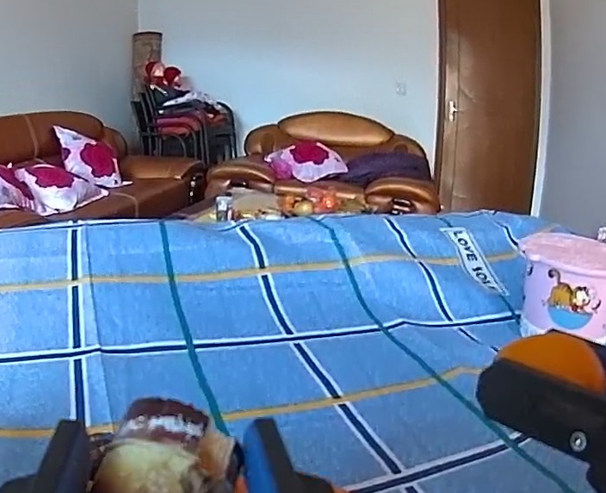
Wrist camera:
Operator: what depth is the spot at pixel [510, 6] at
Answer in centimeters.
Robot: 386.3
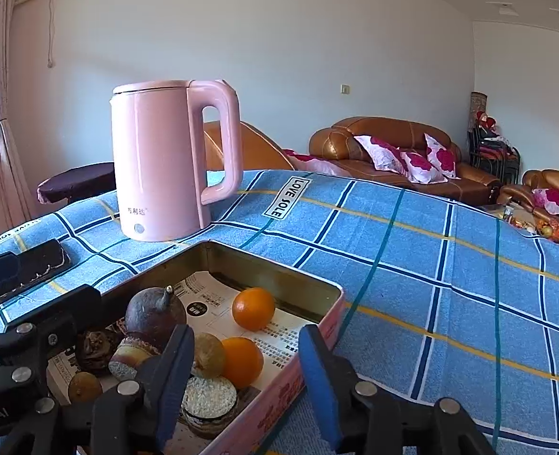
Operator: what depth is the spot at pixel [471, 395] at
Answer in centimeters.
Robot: 16.2
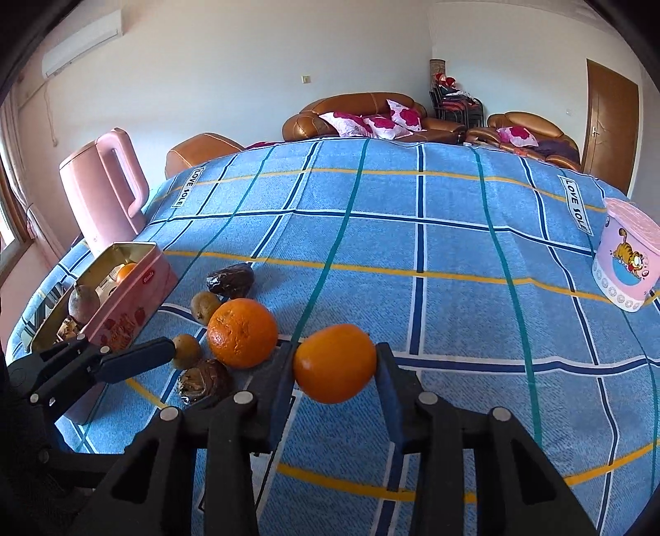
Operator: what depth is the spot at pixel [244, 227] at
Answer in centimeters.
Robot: 28.4
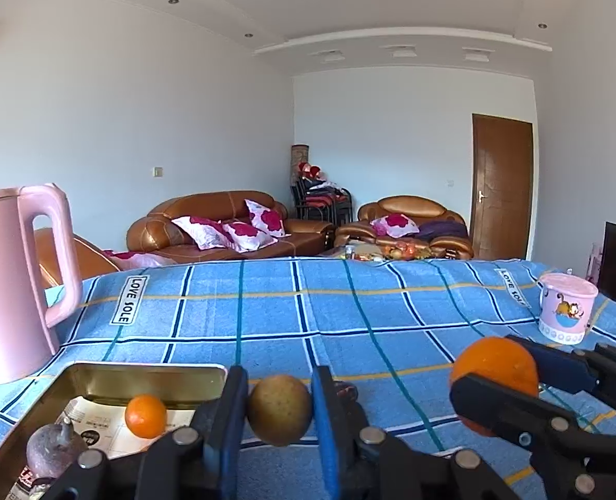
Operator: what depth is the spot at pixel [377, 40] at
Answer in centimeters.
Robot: 319.6
